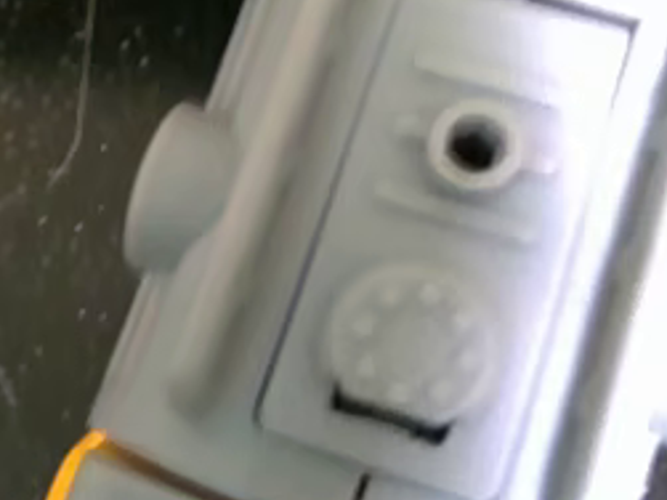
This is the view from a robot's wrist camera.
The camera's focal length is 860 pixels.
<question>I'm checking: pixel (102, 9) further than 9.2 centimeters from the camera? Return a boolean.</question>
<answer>true</answer>
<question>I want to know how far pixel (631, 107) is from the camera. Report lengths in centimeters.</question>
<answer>~7.0 centimeters</answer>
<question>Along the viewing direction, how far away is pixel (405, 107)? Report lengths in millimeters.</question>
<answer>~70 millimeters</answer>
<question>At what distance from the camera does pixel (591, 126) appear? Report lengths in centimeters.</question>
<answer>~6.9 centimeters</answer>
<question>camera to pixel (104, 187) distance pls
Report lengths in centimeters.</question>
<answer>~13.5 centimeters</answer>
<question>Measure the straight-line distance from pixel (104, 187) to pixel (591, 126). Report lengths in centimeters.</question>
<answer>~8.6 centimeters</answer>
